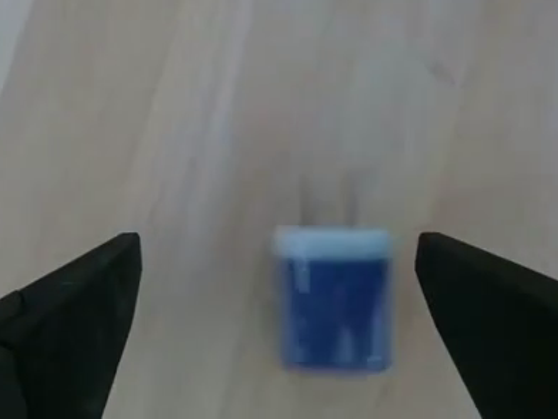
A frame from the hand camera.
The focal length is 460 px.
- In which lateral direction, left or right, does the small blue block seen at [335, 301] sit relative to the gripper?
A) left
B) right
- B
